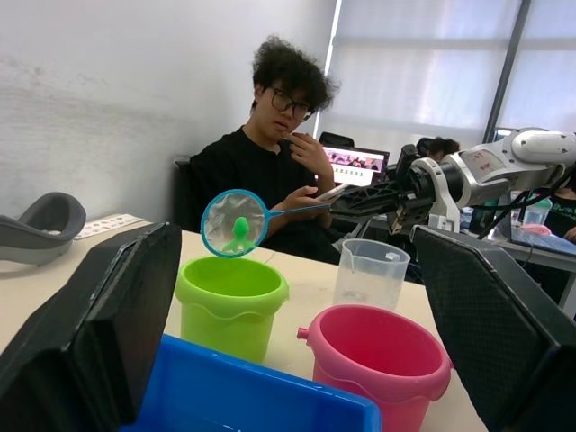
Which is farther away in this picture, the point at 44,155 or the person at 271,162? person at 271,162
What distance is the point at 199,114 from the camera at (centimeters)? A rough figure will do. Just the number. 98
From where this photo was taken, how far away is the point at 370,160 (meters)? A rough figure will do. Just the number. 1.40
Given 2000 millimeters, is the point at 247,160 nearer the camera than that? yes
